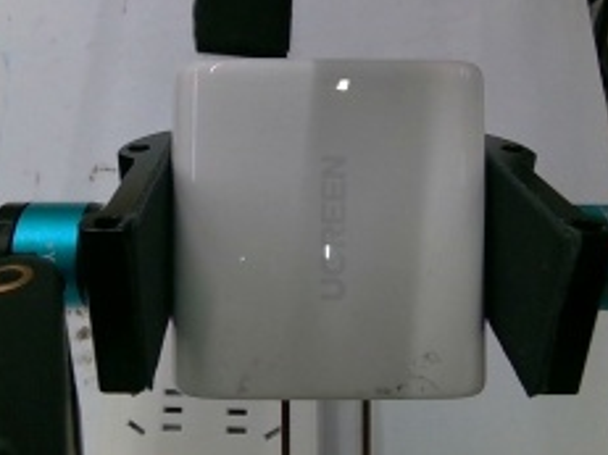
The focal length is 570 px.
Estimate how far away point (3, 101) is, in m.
0.308
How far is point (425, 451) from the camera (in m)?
0.230
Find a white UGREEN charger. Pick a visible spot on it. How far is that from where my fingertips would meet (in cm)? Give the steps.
Where the fingertips would meet: pixel (317, 206), depth ≈ 11.4 cm
White UGREEN charger: pixel (327, 156), depth ≈ 7.8 cm
Ahead = object depth - fingertip depth = 7.8 - 11.4 = -3.6 cm
Right of the fingertips ≈ -0.2 cm
Down from the fingertips ≈ -0.9 cm
Straight-line distance = √(ahead² + right² + down²) = √((-3.6)² + (-0.2)² + (-0.9)²) = 3.7 cm
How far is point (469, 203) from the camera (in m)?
0.078
